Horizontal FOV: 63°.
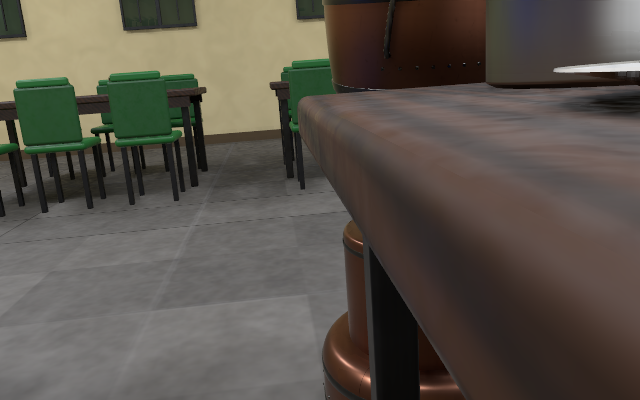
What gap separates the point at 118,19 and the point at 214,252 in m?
5.466

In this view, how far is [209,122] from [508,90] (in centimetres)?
714.9

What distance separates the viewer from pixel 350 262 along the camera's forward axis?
3.916ft

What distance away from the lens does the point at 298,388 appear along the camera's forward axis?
4.705 ft

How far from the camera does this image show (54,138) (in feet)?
11.999

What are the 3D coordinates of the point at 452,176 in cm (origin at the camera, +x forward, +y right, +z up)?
(13.4, 3.4, 0.6)

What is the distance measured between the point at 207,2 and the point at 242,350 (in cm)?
629.5

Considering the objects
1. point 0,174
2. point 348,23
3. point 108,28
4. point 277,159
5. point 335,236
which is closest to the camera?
point 348,23

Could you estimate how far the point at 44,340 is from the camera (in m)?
1.824

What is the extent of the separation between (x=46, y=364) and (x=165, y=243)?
1.225 m

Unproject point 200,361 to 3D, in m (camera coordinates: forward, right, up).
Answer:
(1.611, -0.366, -0.495)

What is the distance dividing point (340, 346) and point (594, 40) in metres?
0.977

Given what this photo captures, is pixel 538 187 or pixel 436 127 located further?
pixel 436 127

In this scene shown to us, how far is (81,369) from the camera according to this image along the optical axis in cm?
161.5

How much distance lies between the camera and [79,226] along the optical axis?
3.349 metres

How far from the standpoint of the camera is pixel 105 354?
1.696 meters

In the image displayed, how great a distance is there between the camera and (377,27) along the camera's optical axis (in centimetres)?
95.8

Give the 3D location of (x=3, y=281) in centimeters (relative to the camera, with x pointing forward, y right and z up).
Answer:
(244.3, -147.2, -37.9)

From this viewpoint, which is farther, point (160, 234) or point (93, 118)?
point (93, 118)

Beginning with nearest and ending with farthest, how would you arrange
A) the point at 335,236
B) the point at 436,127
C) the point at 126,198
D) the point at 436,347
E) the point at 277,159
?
the point at 436,347
the point at 436,127
the point at 335,236
the point at 126,198
the point at 277,159

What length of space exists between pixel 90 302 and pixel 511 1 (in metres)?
2.077

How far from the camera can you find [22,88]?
3.570 metres
